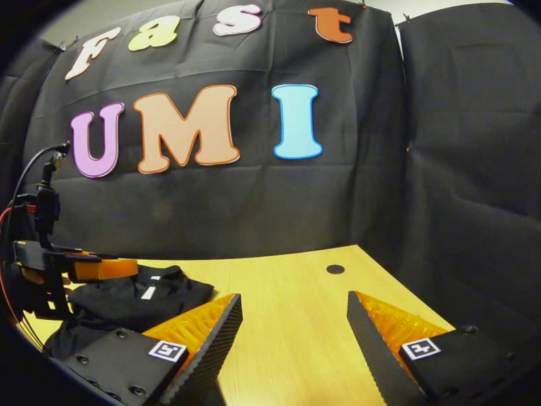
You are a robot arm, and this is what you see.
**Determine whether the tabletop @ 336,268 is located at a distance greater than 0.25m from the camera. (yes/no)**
Yes.

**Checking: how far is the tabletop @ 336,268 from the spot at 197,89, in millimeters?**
758mm.

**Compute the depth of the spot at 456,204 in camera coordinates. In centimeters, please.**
55.7cm.

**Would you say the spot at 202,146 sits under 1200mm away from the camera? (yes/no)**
Yes.

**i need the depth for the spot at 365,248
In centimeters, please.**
79.4cm.

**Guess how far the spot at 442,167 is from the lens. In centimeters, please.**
59.8cm.

